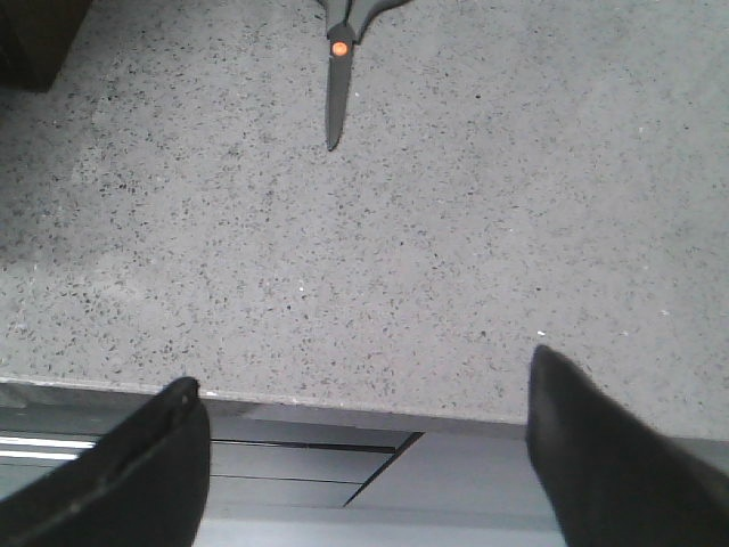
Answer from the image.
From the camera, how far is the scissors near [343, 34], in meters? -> 0.383 m
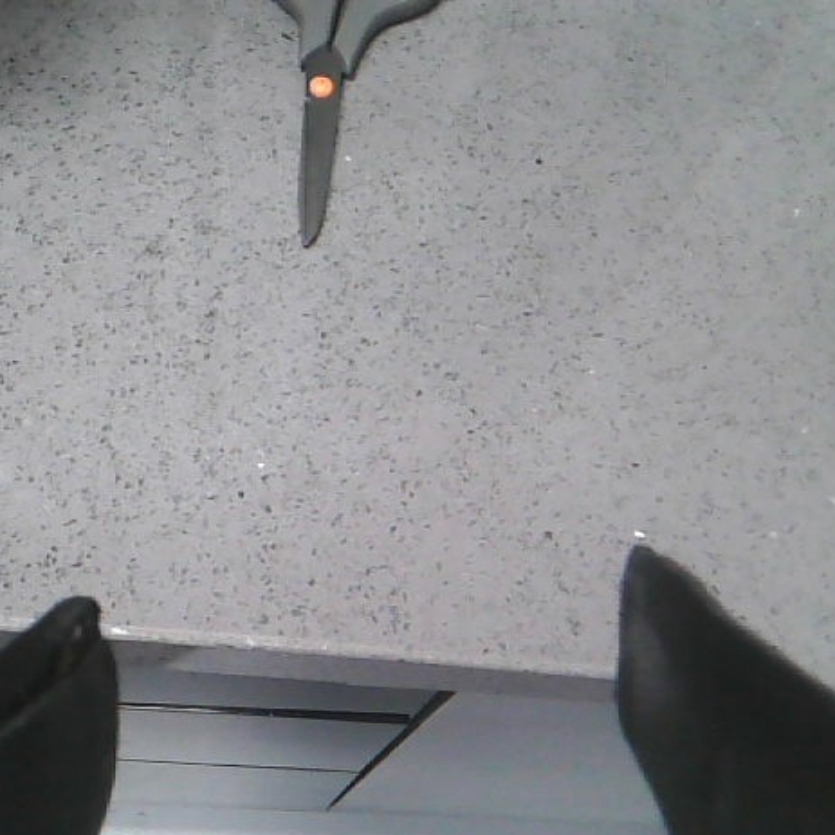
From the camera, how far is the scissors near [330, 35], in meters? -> 0.395 m
